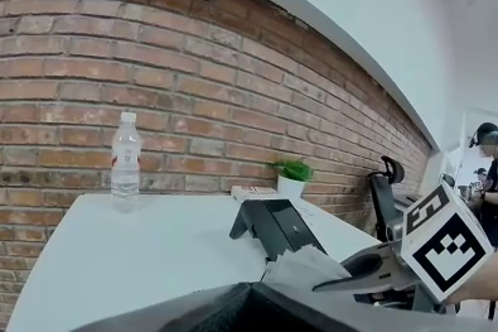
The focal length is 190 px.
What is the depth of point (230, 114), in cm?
58.5
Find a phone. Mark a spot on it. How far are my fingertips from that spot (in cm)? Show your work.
Where the fingertips would meet: at (260, 278), depth ≈ 11.0 cm
Phone: at (276, 225), depth ≈ 33.5 cm
Ahead = object depth - fingertip depth = 33.5 - 11.0 = 22.5 cm
Right of the fingertips ≈ 4.5 cm
Down from the fingertips ≈ 0.8 cm
Total distance = √(ahead² + right² + down²) = √(22.5² + 4.5² + 0.8²) = 23.0 cm
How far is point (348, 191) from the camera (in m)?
1.09
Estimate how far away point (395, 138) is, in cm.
123.6
